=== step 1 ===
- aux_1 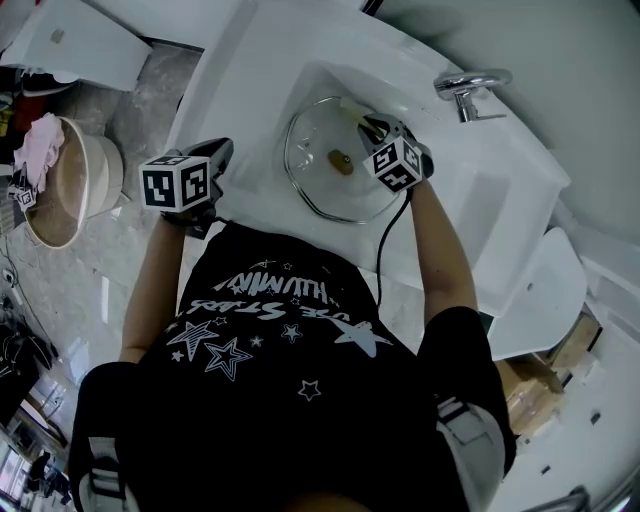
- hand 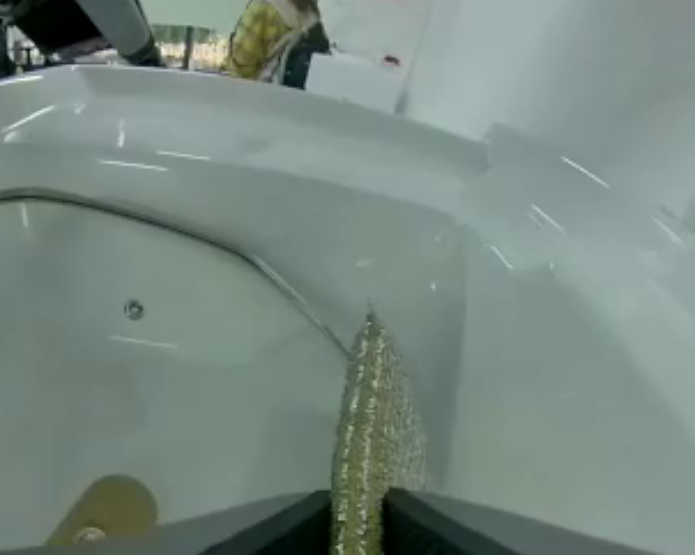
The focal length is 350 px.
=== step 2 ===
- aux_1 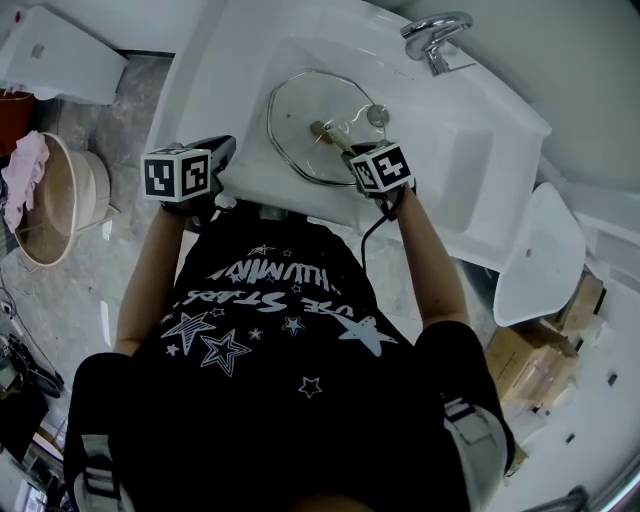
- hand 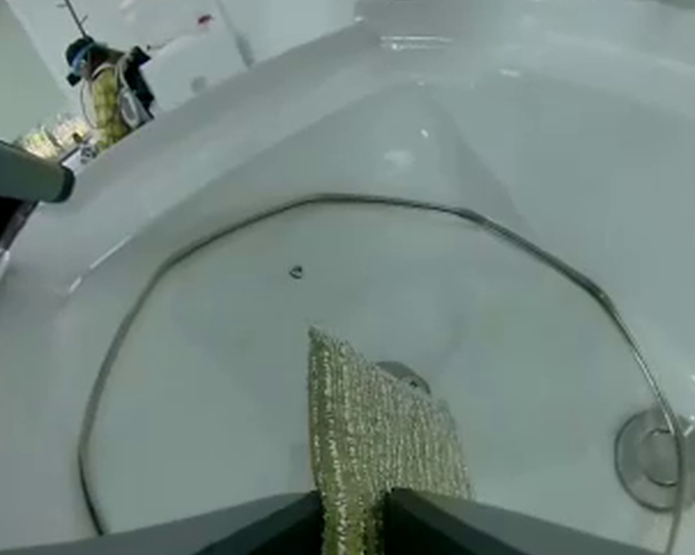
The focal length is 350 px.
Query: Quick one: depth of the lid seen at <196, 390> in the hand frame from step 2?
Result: The camera is separated from the lid seen at <196, 390> in the hand frame from step 2 by 22.7cm.
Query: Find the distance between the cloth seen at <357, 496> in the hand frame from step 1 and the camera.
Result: The depth at the cloth seen at <357, 496> in the hand frame from step 1 is 9.1cm.
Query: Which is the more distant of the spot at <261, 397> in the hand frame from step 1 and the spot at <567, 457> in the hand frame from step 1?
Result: Seen from the camera, of the spot at <261, 397> in the hand frame from step 1 and the spot at <567, 457> in the hand frame from step 1 the further one is the spot at <261, 397> in the hand frame from step 1.
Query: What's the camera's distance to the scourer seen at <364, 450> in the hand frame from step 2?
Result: Relative to the camera, the scourer seen at <364, 450> in the hand frame from step 2 sits at a depth of 10.2cm.
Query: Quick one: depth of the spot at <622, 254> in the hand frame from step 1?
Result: From the look of it, the spot at <622, 254> in the hand frame from step 1 is 20.3cm from the camera.
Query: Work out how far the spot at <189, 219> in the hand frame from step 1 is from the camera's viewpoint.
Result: The estimated depth of the spot at <189, 219> in the hand frame from step 1 from the camera is 19.8cm.
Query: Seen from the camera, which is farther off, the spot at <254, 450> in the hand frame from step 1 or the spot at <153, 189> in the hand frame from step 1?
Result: Between the spot at <153, 189> in the hand frame from step 1 and the spot at <254, 450> in the hand frame from step 1, the one that lies farther from the camera is the spot at <153, 189> in the hand frame from step 1.
